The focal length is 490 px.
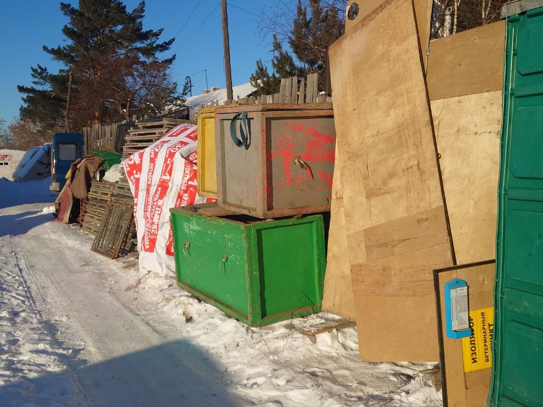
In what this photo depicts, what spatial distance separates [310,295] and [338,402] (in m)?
1.64

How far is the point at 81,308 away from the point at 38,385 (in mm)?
2068

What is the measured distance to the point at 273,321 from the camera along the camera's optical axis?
189 inches

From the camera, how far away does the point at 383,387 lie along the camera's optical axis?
3.60 m

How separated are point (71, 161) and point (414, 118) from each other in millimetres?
15596

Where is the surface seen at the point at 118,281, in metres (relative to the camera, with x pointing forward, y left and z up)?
(7.05, 2.25, -1.15)

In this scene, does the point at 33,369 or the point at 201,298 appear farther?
the point at 201,298

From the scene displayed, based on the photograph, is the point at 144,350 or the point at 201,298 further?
the point at 201,298

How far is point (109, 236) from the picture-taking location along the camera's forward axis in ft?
28.4

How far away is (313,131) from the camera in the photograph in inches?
192

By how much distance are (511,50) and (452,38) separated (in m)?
0.89

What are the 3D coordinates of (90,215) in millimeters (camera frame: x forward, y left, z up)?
(10444, 3973, -276)

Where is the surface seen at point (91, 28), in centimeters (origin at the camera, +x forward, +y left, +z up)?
(2686, 1023, 993)

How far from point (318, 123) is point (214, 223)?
149 cm

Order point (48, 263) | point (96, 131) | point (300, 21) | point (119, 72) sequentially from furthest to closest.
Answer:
point (119, 72) → point (96, 131) → point (300, 21) → point (48, 263)

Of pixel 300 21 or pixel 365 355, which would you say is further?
pixel 300 21

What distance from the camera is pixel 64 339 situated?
15.9 ft

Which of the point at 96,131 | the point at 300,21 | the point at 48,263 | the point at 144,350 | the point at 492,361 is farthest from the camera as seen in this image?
the point at 96,131

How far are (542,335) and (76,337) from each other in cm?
412

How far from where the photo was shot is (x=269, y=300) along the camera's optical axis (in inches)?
189

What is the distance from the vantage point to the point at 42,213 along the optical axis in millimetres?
13429

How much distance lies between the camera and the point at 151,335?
16.4ft

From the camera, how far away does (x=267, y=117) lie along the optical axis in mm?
4549
